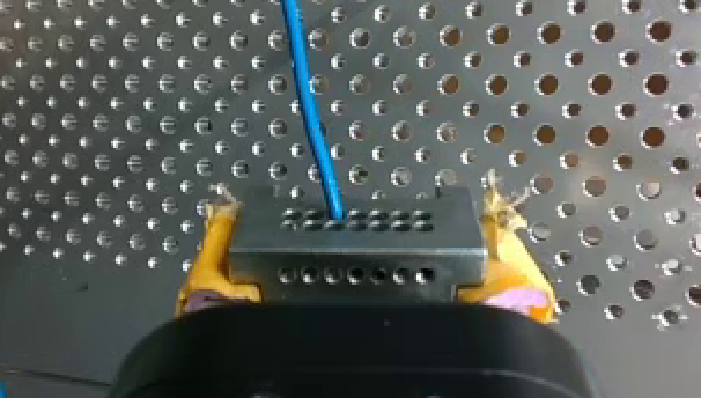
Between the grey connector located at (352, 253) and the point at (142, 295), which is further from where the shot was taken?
the point at (142, 295)
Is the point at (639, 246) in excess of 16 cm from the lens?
yes
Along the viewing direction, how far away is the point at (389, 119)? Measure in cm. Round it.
30 cm
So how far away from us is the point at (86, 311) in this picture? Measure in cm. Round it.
37 cm
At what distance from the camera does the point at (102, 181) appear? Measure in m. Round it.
0.36 m
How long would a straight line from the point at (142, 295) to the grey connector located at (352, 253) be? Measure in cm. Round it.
27 cm
